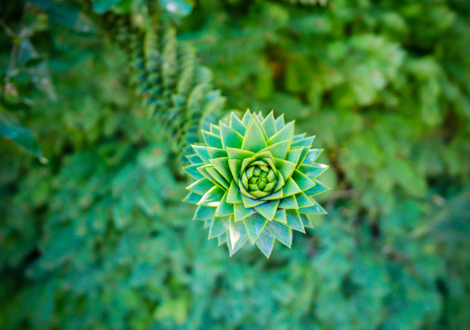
Prompt: Please give distance of the spot at pixel [216, 167] from the green leaf located at [254, 138].
Response: 1.1 inches

Prompt: Based on this photo, what's the distance between the spiral rosette of leaves located at [255, 181] and the spot at pixel [218, 223]?
Response: 1.3 inches

Prompt: Guess how far the spot at pixel [246, 185] is from the lens.
Response: 6.9 inches

Prompt: Please tell me the depth of the green leaf located at [254, 138] as seen from the camera.
Response: 7.0 inches

Prompt: What is the distance between the camera and the spiral rosette of leaves located at [255, 181]?
Response: 7.0 inches

Prompt: what is distance of the spot at pixel [216, 167] to the camera
Response: 6.7 inches

Prompt: Find the distance between the spot at pixel [218, 223] and the camera.
Response: 7.2 inches

